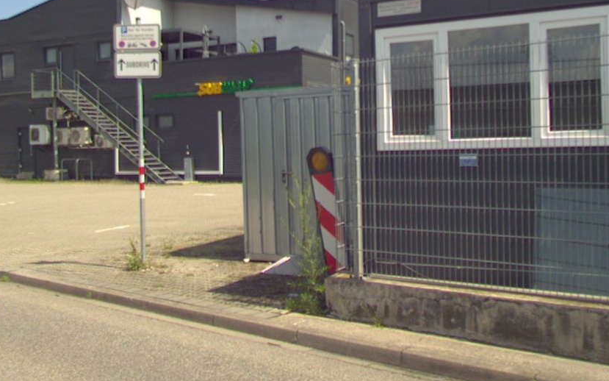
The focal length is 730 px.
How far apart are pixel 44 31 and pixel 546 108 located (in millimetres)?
30625

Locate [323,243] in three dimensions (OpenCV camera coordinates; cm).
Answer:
(22, 64, 919)

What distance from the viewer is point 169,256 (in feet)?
35.6

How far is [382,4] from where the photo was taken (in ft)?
21.3

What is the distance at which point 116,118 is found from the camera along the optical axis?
100 feet

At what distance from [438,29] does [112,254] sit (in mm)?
7013

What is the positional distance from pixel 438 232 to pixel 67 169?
2788 centimetres

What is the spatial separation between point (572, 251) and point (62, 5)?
3032cm

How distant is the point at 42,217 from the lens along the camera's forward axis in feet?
61.0

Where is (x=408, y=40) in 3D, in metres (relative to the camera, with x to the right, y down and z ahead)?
(0.91, -1.28, 6.42)

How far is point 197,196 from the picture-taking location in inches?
1001

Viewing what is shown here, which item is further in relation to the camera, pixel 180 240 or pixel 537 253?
pixel 180 240

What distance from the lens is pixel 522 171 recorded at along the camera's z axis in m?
5.94

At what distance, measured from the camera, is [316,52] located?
2991 cm

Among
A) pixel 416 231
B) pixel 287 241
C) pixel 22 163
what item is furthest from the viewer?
pixel 22 163

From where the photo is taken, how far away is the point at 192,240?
12.8 metres

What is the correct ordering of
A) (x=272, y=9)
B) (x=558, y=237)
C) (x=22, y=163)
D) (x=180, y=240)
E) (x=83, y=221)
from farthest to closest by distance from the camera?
(x=22, y=163) > (x=272, y=9) > (x=83, y=221) > (x=180, y=240) > (x=558, y=237)

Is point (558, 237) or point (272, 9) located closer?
point (558, 237)

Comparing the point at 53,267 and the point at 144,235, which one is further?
the point at 144,235

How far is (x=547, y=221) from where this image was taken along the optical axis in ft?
19.2

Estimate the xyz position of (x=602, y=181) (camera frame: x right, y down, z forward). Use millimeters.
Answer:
(2311, -77, 5802)

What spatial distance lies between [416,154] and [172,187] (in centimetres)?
2351

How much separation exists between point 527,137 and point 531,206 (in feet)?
1.85
